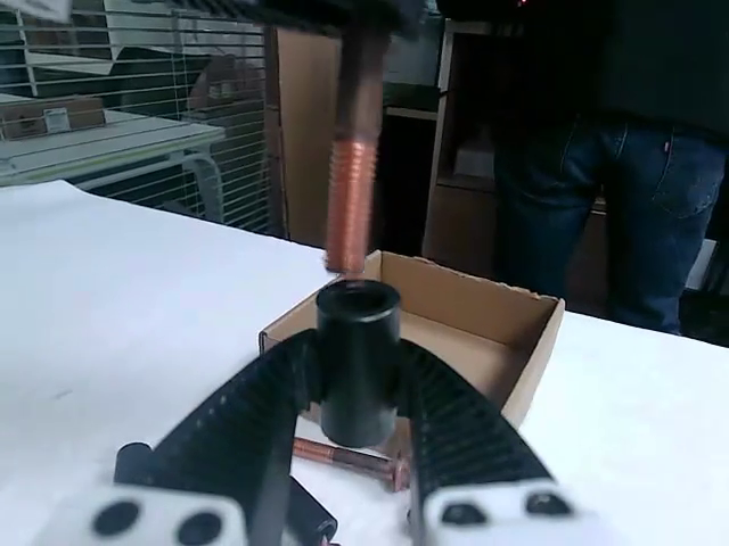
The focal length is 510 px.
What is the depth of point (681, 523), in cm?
26.8
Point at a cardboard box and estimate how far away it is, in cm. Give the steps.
Pixel: (26, 118)
Opposite edges: (49, 99), (54, 133)
Apparent size = √((54 − 49)² + (133 − 99)²) = 34 px
Real size ≈ 6.5 cm
Depth = focal length × real size ÷ apparent size = 510 × 6.5 ÷ 34 = 97.5 cm
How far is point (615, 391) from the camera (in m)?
0.36
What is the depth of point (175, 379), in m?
0.35
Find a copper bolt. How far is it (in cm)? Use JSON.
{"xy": [393, 471], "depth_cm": 27.3}
